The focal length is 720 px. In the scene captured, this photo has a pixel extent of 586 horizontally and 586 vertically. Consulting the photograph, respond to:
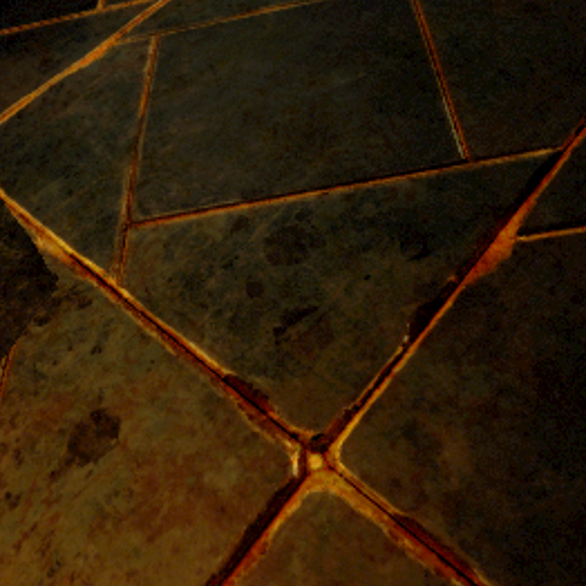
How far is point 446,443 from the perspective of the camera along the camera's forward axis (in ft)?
7.91

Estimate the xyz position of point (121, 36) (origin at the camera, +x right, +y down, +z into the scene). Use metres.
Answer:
(-1.06, -1.59, 4.22)

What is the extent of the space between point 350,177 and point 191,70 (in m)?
1.32

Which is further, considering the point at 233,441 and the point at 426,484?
the point at 233,441

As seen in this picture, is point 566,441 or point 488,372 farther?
point 488,372

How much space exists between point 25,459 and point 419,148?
6.55 feet

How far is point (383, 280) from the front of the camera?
2.80 metres

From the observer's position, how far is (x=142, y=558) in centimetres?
243

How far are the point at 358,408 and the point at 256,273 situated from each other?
2.36 feet

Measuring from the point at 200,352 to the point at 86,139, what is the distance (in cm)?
155

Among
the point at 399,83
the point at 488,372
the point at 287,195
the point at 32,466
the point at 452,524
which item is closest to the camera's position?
the point at 452,524

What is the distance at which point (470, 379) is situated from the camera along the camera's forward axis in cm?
251

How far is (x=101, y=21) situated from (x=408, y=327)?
9.91 feet

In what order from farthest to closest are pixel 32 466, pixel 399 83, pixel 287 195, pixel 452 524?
pixel 399 83
pixel 287 195
pixel 32 466
pixel 452 524

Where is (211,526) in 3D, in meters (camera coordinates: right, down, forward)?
(-0.26, 0.71, 2.43)

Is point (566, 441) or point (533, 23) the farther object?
point (533, 23)

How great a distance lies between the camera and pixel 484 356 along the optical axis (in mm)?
2541

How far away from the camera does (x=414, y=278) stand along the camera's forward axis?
9.10 feet

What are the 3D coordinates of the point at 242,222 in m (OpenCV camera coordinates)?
(-0.22, -0.32, 3.12)

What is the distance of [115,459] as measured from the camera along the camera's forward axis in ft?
8.64

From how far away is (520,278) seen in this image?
105 inches

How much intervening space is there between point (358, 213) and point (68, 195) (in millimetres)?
1461

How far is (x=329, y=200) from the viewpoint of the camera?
10.1ft
